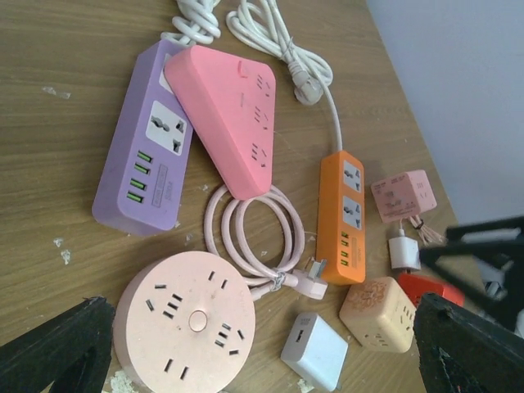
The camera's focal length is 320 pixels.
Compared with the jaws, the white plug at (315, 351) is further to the right in the image.
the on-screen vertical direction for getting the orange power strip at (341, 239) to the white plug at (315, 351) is down
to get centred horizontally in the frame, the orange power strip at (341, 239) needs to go left.
